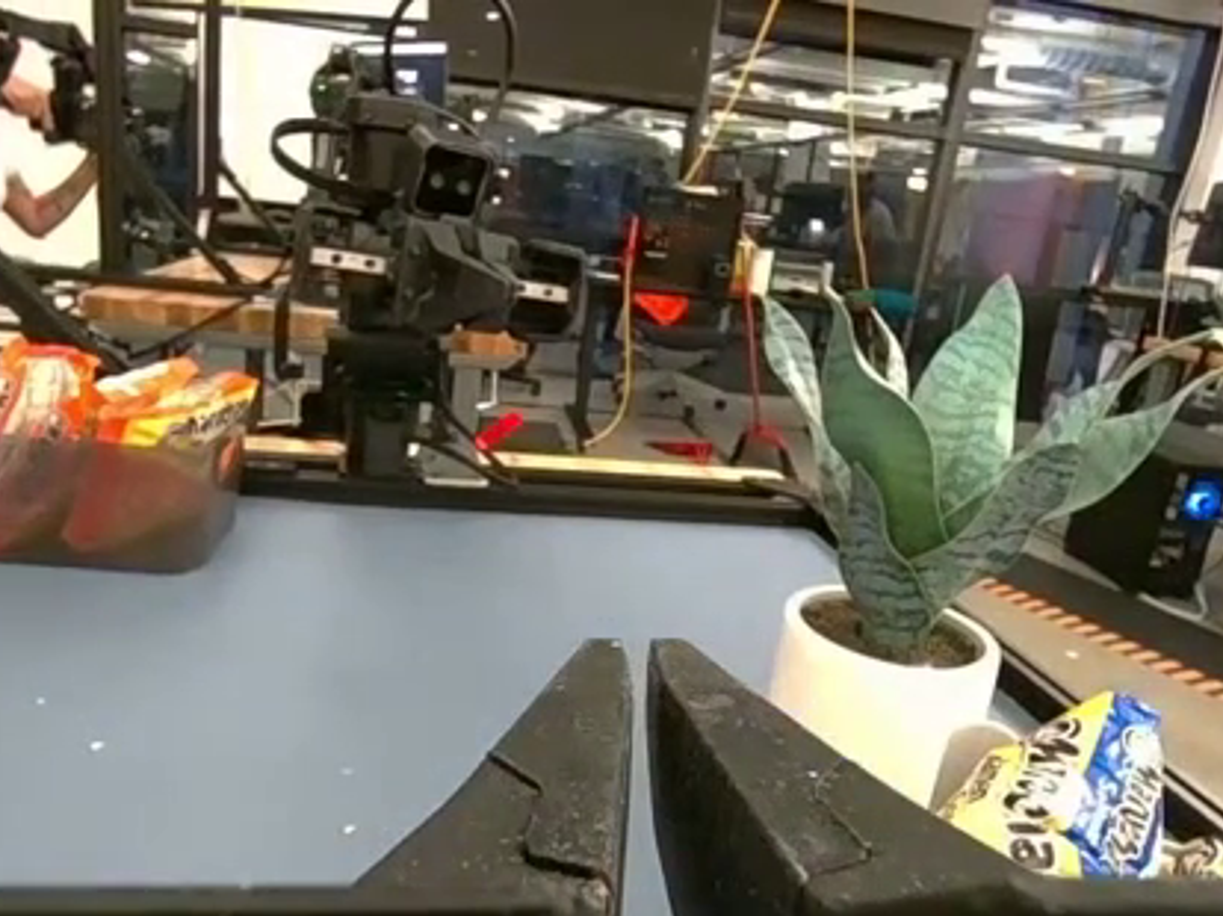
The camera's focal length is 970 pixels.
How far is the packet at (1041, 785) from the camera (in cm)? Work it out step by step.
Actual span ≈ 5.9 cm
Edges: (961, 785), (1162, 785)
Apparent span = 1162 - 961 = 201 px
Distance from the camera = focal length × actual span / apparent span = 970 × 5.9 / 201 = 28.5 cm
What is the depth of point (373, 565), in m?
0.59
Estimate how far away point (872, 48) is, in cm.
380.9
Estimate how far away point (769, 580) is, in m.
0.64
